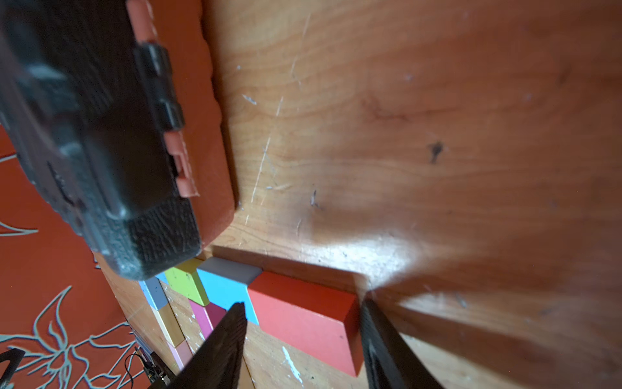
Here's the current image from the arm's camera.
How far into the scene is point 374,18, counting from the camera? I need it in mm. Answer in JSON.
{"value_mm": 61}

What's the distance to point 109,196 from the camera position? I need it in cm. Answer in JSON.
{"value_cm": 7}

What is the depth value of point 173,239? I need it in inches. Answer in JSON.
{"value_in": 4}

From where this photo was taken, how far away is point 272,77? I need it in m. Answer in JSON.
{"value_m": 0.08}

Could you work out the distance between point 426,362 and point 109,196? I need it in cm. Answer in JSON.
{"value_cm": 13}

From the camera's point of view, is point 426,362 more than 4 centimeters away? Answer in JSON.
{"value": true}

